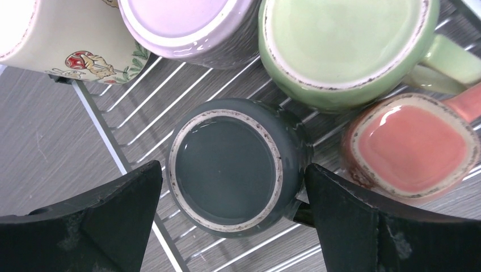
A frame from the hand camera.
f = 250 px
<question>If someone pokes the right side of the pink cup at (414, 147) from the camera's perspective, does it slide farther or closer with respect to the rack bars?</question>
<answer>closer</answer>
<question>Would a person facing the camera need to reach to their right to get the rack bars?</question>
<answer>yes</answer>
<question>With fake shallow focus locked on the nearest part of the scene, which of the upturned dark grey cup at (227, 164) or the rack bars would look softer?</question>
<answer>the rack bars</answer>
<question>One person says the pale green cup at (346, 45) is left of the upturned dark grey cup at (227, 164) in the camera view; another says right. Which word did the mistaken person use: left or right?</question>
<answer>left</answer>
<question>If you stood beside the camera facing the same way as the lens, which side is the pink cup at (414, 147) on, right or left?</question>
<answer>right</answer>
<question>After swapping the upturned dark grey cup at (227, 164) with the pale green cup at (346, 45), is the pale green cup at (346, 45) on the left or right side of the upturned dark grey cup at (227, 164), as seen by the camera?</question>
<answer>left</answer>
